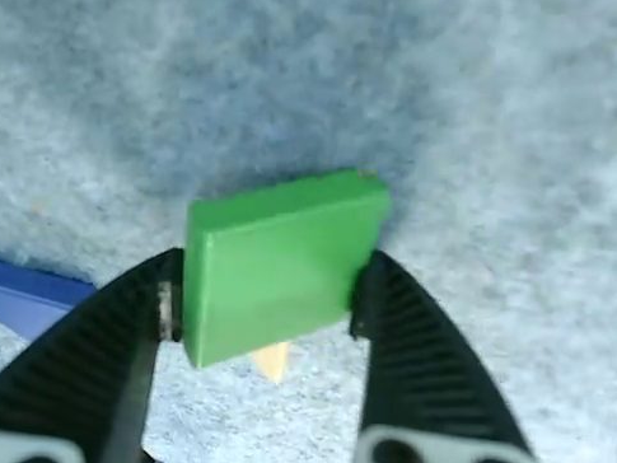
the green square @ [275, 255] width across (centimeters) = 3.6
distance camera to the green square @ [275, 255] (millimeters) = 99
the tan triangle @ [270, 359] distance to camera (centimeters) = 16.0
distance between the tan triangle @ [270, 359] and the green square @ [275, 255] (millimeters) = 73
